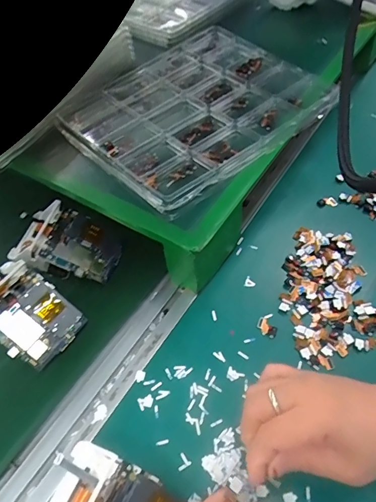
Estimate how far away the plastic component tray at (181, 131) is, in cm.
50.0
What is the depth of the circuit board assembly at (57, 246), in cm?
46.4
